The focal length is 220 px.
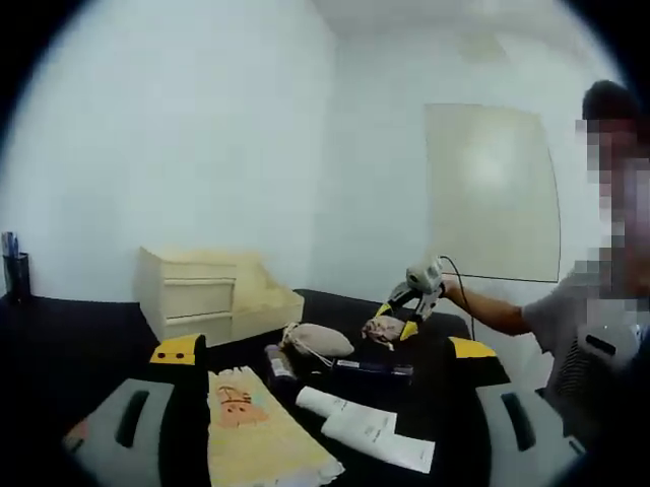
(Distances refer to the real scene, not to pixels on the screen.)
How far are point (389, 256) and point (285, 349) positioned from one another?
0.617 metres

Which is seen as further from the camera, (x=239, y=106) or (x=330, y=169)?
(x=330, y=169)

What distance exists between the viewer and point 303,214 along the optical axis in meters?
0.942

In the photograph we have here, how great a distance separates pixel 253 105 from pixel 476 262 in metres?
0.998

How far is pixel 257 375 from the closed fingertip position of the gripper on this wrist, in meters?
0.181

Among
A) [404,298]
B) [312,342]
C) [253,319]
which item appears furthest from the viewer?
[404,298]

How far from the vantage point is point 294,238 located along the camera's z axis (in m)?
0.905

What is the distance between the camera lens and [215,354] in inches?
10.81

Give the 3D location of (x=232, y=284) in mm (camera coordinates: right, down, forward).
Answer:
(-164, 69, 334)

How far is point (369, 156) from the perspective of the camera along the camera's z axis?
91.4 cm

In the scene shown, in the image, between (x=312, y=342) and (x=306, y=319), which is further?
(x=306, y=319)

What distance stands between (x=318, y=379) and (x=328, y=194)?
0.856 meters

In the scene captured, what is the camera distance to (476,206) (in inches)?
26.18

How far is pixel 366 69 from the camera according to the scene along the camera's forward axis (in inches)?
37.32

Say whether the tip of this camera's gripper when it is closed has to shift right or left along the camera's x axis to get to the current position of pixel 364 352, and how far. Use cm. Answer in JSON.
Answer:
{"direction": "right", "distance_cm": 6.9}

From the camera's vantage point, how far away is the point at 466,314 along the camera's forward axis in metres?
0.663

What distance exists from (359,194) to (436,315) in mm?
592

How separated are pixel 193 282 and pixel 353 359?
11.47 inches

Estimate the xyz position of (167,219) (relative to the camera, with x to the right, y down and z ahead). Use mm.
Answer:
(-421, -63, 440)

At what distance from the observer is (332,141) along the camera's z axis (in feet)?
3.331

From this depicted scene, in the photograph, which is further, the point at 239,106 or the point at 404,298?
the point at 239,106

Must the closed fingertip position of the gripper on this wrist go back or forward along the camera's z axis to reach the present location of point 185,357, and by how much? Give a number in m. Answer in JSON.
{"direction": "back", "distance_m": 0.053}

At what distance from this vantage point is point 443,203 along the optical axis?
0.736m

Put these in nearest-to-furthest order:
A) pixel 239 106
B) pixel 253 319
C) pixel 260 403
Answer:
pixel 260 403, pixel 253 319, pixel 239 106

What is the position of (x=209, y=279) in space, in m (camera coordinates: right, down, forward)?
(-0.184, 0.055, 0.292)

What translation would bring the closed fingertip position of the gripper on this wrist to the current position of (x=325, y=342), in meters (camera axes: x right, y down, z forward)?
(-0.004, 0.114, 0.207)

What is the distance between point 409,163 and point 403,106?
0.329 metres
